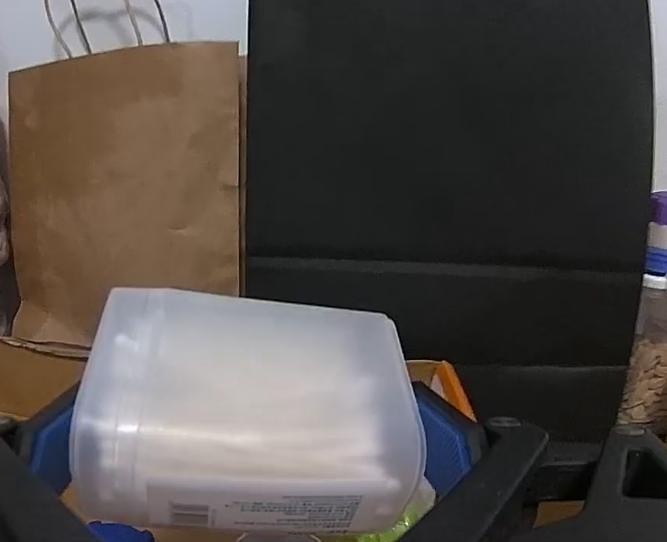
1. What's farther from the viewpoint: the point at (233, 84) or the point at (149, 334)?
The point at (233, 84).
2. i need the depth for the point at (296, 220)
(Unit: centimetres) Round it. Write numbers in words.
Thirty-four centimetres.
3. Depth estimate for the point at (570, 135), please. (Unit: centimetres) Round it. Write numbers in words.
Thirty-one centimetres.
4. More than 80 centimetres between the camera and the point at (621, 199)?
No.
